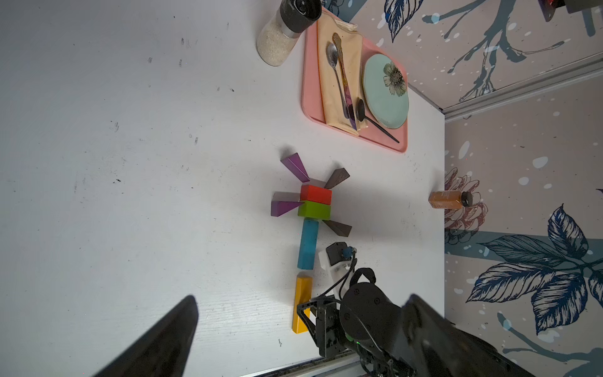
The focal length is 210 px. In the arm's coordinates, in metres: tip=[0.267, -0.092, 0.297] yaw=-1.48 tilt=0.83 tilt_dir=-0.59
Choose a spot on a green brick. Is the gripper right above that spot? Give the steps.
Green brick: at (312, 210)
Spot straight below the gripper: (197, 241)
Offset right in the image ≈ 0.200 m
Offset up in the image ≈ 0.047 m
Image right, in the arm's axes = (cos(yaw), sin(yaw)) = (cos(-1.48), sin(-1.48)) = (0.091, -0.996)
Image up, in the arm's axes = (-sin(yaw), cos(yaw)) = (0.996, 0.091)
Move = offset right * image right + offset up * image up = 0.200 * (0.091, -0.996) + 0.047 * (0.996, 0.091) = (0.065, -0.195) m
Goal = tip + move = (0.267, -0.092) + (0.065, -0.195) = (0.332, -0.287) m
Length of the move = sqrt(0.065^2 + (-0.195)^2) = 0.206 m
Lined up (within 0.02 m)? 0.206 >= 0.02, so no
